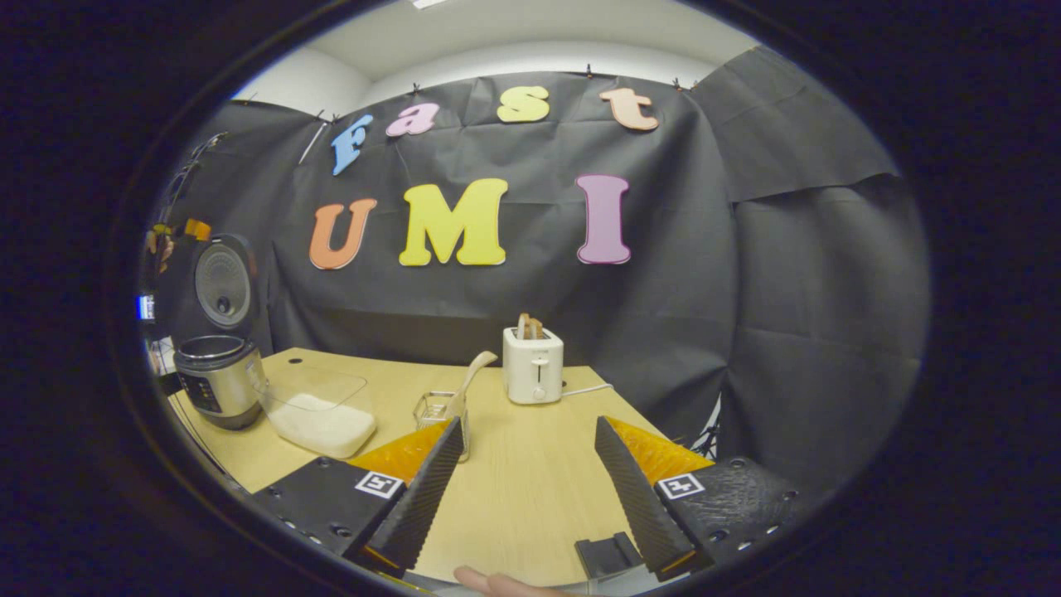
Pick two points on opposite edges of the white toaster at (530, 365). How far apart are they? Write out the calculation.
Actual size ≈ 12.6 cm
Edges: (502, 365), (562, 365)
Apparent size = 562 − 502 = 60 px
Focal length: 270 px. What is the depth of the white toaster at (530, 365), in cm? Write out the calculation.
Distance from the camera = focal length × actual size / apparent size = 270 × 12.6 / 60 = 56.7 cm
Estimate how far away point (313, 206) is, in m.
0.77
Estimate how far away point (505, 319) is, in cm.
78.3
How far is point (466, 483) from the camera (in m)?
0.30
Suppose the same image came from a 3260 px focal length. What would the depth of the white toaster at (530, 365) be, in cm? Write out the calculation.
Distance from the camera = focal length × actual size / apparent size = 3260 × 12.6 / 60 = 684.6 cm
